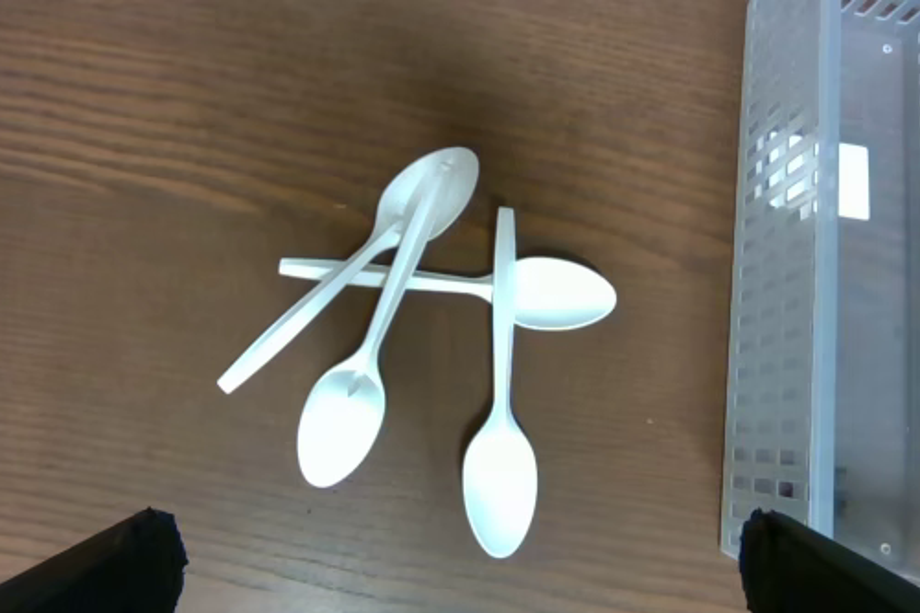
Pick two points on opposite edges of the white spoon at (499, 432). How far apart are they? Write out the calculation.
Real size: about 16.9 cm
Edges: (499, 210), (499, 556)
Size in the image = 556 - 210 = 346 px
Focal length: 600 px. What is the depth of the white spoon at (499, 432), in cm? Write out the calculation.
Distance = focal length * real size / size in the image = 600 * 16.9 / 346 = 29.3 cm
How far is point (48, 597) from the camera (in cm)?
6.7
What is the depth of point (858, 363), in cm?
32.2
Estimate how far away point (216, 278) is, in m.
0.297
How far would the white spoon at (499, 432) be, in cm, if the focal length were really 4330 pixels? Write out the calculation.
Distance = focal length * real size / size in the image = 4330 * 16.9 / 346 = 211.5 cm
